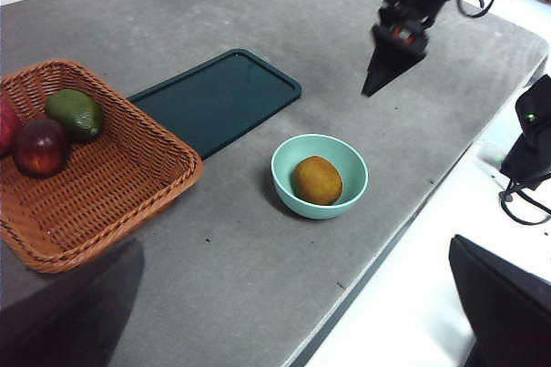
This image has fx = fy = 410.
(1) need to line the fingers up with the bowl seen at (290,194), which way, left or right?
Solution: Left
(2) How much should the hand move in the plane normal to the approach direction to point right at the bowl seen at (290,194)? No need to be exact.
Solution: Left: 1 centimetre, down: 15 centimetres
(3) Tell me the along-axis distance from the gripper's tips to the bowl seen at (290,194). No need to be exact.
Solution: Around 33 centimetres
